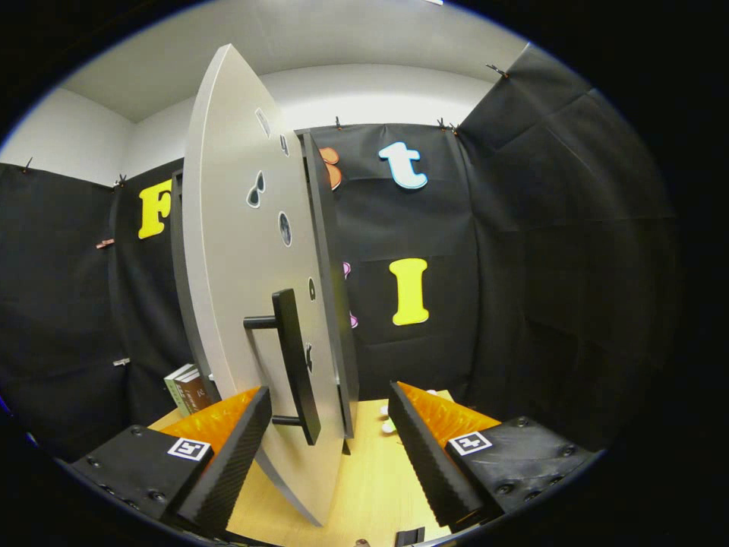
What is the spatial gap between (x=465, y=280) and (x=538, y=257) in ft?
1.105

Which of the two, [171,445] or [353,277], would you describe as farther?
[353,277]

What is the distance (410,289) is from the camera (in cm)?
95.5

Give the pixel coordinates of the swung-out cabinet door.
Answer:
(251,303)

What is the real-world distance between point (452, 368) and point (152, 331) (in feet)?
4.473

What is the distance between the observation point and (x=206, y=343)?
116 mm

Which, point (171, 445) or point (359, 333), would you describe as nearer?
point (171, 445)

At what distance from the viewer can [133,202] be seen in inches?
29.47

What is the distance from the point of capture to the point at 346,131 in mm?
902

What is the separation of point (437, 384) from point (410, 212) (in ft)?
2.803

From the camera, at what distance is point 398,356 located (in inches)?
37.91

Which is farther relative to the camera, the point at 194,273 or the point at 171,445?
the point at 194,273

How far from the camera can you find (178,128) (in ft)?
2.722

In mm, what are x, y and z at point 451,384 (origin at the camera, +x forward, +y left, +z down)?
(1004, -424, 580)

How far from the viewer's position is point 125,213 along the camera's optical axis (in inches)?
29.10

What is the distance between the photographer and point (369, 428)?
0.609m

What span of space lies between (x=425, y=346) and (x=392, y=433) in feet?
1.535

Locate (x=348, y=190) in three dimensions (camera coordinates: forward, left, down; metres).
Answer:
(0.913, 0.052, -0.369)
